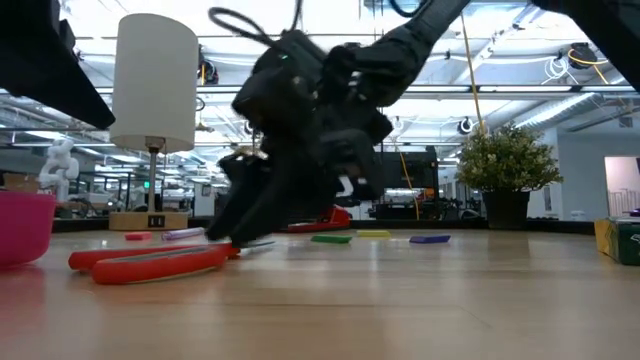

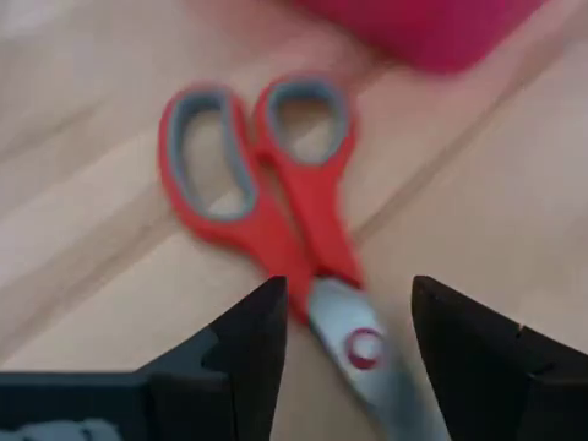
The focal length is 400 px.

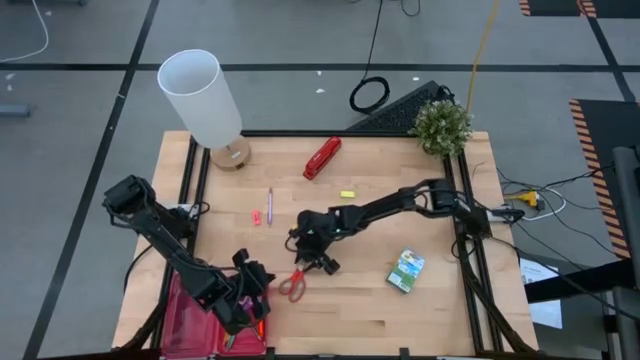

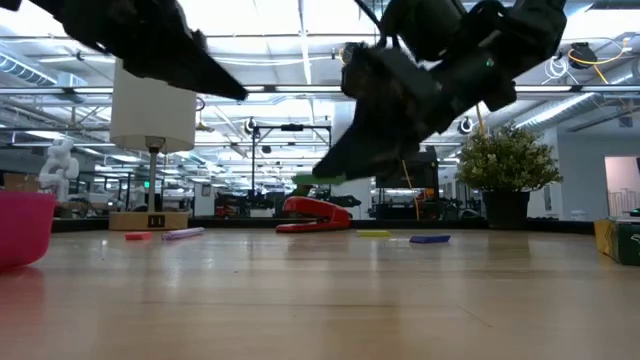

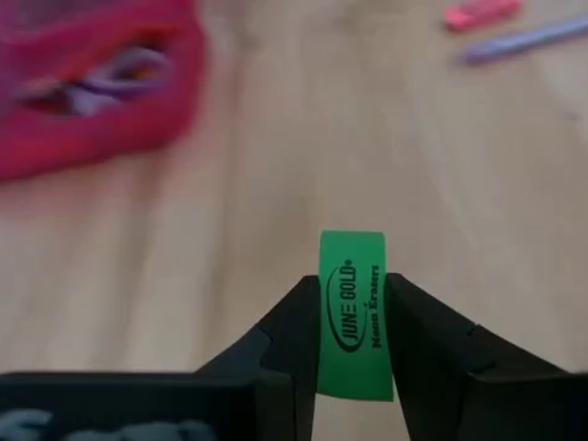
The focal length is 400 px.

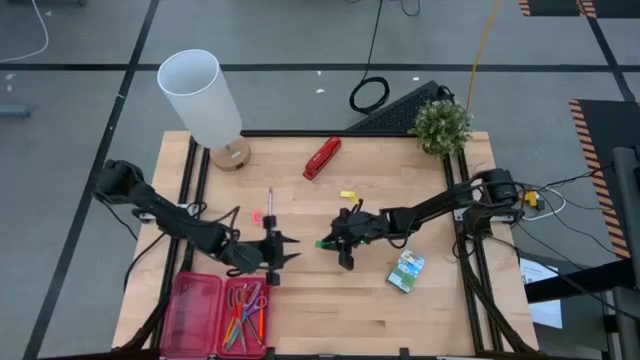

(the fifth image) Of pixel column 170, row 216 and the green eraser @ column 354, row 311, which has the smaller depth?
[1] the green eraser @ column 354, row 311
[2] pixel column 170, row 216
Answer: [1]
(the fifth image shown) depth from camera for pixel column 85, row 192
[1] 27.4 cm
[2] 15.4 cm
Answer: [1]
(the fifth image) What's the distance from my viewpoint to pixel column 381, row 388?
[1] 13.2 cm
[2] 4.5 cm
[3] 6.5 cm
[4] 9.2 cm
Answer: [4]
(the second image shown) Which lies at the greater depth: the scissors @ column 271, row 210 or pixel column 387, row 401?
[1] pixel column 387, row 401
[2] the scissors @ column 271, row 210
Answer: [2]
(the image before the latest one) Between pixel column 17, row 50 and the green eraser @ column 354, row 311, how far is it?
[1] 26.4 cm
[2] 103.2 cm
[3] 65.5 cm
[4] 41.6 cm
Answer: [4]
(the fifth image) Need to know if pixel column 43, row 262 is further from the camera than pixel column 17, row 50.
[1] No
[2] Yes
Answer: [1]
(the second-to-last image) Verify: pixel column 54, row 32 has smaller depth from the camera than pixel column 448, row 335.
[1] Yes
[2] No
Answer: [2]
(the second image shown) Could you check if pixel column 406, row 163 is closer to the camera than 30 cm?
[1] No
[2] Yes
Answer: [2]
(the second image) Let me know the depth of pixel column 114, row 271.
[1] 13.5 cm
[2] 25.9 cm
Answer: [1]
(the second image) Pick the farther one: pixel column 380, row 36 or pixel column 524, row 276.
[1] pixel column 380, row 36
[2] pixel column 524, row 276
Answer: [1]
